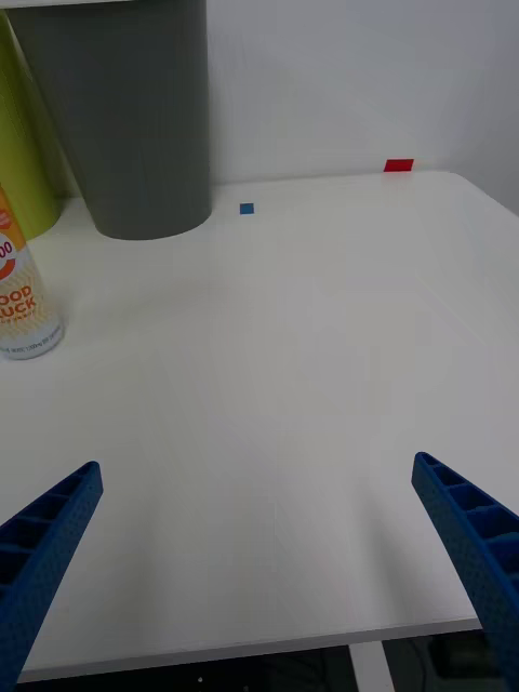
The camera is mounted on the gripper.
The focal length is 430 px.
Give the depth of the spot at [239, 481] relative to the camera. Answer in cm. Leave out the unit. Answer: 25.4
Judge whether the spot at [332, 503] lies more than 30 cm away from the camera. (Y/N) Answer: N
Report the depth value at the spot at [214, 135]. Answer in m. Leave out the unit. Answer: 0.606
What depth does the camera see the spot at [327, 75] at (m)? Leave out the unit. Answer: 0.566
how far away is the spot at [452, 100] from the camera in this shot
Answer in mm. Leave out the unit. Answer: 597
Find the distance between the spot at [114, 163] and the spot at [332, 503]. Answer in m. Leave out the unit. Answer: 0.409
